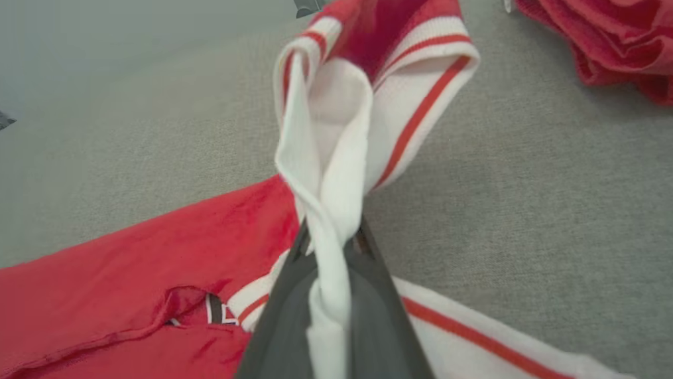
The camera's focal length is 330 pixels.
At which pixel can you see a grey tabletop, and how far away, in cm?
[561, 214], 16 centimeters

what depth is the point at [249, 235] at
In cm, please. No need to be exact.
19 centimeters, roughly.

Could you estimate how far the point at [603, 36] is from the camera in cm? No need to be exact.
The point at [603, 36] sits about 17 centimeters away.

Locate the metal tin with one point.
I can't see the metal tin here.

